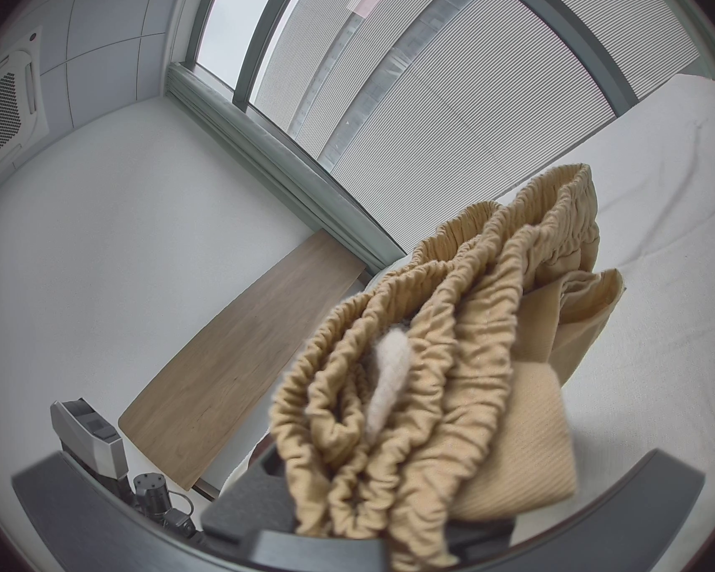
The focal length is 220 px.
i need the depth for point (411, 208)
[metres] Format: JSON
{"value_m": 1.136}
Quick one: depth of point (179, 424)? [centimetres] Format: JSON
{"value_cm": 60.7}
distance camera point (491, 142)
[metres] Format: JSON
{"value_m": 0.738}
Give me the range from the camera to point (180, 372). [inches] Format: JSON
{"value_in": 27.4}
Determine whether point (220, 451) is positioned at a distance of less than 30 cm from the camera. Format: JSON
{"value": false}
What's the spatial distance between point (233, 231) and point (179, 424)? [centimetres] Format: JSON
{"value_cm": 100.3}
